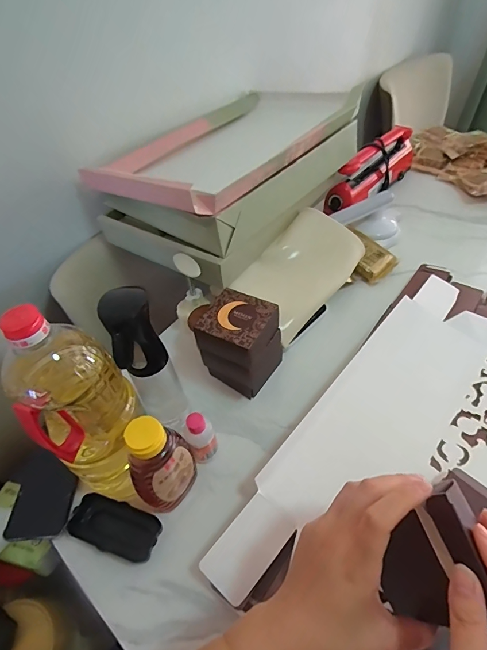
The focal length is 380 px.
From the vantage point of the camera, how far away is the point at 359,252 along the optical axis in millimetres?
668

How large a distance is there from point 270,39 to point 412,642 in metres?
1.054

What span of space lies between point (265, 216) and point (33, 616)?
666mm

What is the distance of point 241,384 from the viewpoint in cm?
53.9

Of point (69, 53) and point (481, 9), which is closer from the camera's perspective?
point (69, 53)

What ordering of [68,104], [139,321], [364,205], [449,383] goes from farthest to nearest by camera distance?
[364,205], [449,383], [68,104], [139,321]

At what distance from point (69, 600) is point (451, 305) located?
0.783 meters

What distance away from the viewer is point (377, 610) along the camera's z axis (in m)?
0.262

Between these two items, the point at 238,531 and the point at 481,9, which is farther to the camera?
the point at 481,9

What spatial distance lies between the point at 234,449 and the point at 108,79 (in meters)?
0.557

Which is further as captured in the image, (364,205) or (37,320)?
(364,205)

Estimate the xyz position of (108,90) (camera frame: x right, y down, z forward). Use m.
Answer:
(-0.196, -0.340, 0.549)

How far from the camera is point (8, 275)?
2.113 feet

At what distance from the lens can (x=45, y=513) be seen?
485mm

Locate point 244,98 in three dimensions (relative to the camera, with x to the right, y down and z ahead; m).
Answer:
(0.002, -0.528, 0.884)

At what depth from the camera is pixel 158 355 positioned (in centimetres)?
44.5

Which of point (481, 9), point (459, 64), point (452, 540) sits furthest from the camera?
point (459, 64)

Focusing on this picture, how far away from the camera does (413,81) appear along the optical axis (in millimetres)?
1365

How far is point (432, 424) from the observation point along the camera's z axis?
503 mm

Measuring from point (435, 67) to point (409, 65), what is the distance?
11.2cm

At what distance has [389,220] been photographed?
2.638 feet

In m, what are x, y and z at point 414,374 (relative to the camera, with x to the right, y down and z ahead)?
(0.248, 0.071, 0.546)

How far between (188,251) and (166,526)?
1.295 feet
